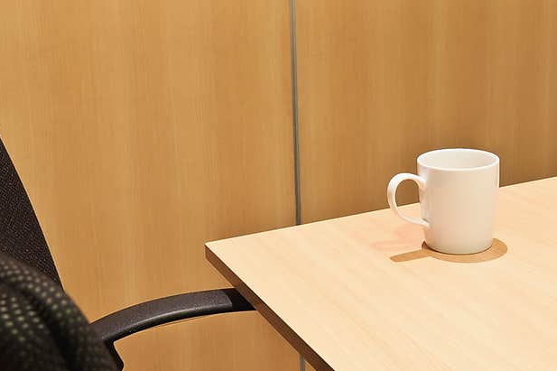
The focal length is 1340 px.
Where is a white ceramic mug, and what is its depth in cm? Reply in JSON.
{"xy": [454, 199], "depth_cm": 136.2}
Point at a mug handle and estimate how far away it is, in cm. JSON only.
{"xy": [394, 196], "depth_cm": 140.1}
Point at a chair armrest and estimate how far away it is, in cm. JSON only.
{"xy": [165, 314], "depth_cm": 135.2}
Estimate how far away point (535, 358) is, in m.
1.170
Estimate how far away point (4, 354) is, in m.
0.760
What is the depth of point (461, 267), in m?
1.349
